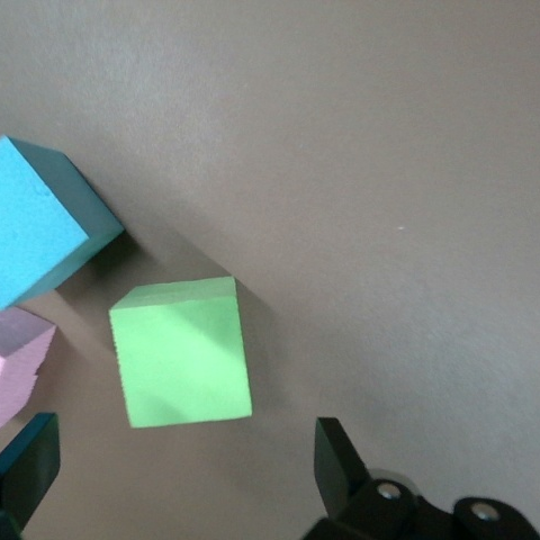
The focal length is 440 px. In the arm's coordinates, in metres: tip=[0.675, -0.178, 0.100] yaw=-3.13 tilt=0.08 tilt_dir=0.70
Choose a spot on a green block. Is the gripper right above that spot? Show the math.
Green block: at (180, 352)
Where the gripper would land: (199, 392)
Gap right in the picture ≈ -0.008 m
Gap up in the picture ≈ 0.019 m
Picture right, in the arm's axes = (cos(yaw), sin(yaw)) = (cos(-3.13), sin(-3.13)) = (-1.000, -0.012)
Picture up, in the arm's axes = (-sin(yaw), cos(yaw)) = (0.012, -1.000)
Move = gap right * picture right + gap up * picture up = -0.008 * (-1.000, -0.012) + 0.019 * (0.012, -1.000) = (0.008, -0.019) m
Target = tip + move = (0.675, -0.178) + (0.008, -0.019) = (0.683, -0.197) m
Length of the move = sqrt(0.008^2 + (-0.019)^2) = 0.021 m
Lined up (within 0.02 m)? 0.021 >= 0.02, so no
